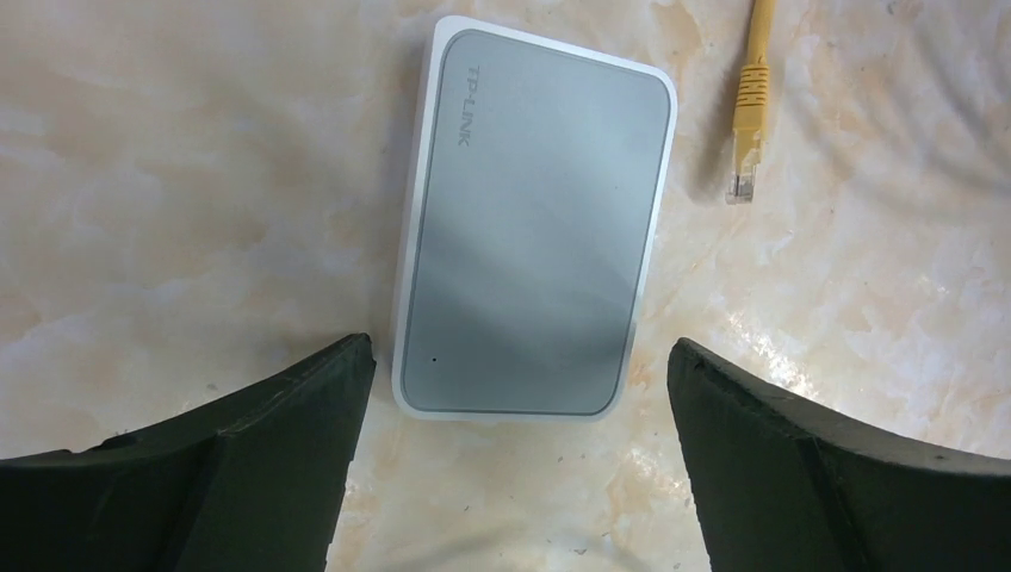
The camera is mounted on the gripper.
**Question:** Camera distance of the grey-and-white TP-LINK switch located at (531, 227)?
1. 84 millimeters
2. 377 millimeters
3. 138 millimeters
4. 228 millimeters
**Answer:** 3.

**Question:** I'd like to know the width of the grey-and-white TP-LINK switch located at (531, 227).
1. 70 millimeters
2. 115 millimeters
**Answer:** 1.

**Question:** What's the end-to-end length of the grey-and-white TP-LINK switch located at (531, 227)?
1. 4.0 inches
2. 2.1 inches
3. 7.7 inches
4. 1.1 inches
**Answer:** 1.

